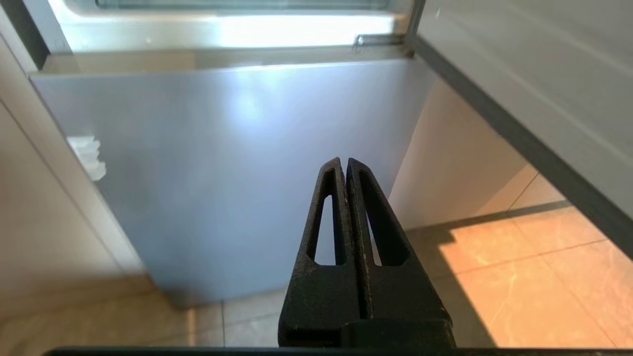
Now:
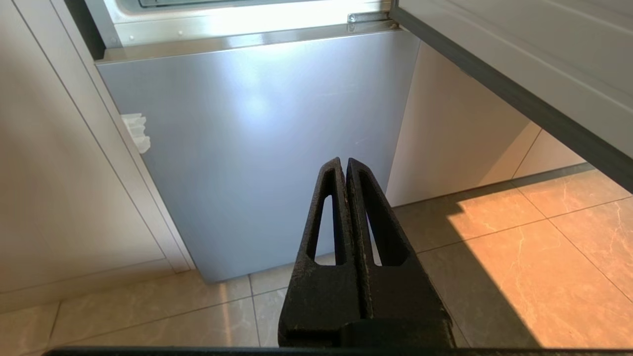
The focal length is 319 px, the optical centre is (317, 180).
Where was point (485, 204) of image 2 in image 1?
[478, 234]
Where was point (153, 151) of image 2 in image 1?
[109, 179]
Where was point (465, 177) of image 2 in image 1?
[462, 208]
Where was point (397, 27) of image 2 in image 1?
[411, 56]
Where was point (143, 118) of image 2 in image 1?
[96, 143]
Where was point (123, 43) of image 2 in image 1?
[73, 49]
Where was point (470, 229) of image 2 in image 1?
[461, 262]
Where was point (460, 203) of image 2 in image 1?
[452, 232]
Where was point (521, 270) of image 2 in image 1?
[511, 311]
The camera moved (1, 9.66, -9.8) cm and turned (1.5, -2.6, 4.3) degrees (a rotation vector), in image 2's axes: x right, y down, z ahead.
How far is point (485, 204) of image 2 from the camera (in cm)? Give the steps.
Same point in image 1: (478, 234)
Lens distortion: small
With the camera's turn undone = (478, 234) rotated by (-1.5, 2.6, -4.3) degrees = (501, 231)
Disparity in y = 231 - 204 = 27 px
Pixels from centre = 231 - 180 = 51 px
Depth = (focal length * move down - pixels from centre * move ahead) / disparity = (319 * 9.66 - 51 * (-9.8)) / 27 = (3081.54 - (-499.8)) / 27 = 3581.34 / 27 = 132.6 cm
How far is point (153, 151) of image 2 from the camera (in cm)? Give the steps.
Same point in image 1: (109, 179)
Lens distortion: small
With the camera's turn undone = (109, 179) rotated by (-1.5, 2.6, -4.3) degrees = (130, 202)
Disparity in y = 202 - 151 = 51 px
Pixels from centre = 202 - 180 = 22 px
Depth = (focal length * move down - pixels from centre * move ahead) / disparity = (319 * 9.66 - 22 * (-9.8)) / 51 = (3081.54 - (-215.6)) / 51 = 3297.14 / 51 = 64.6 cm
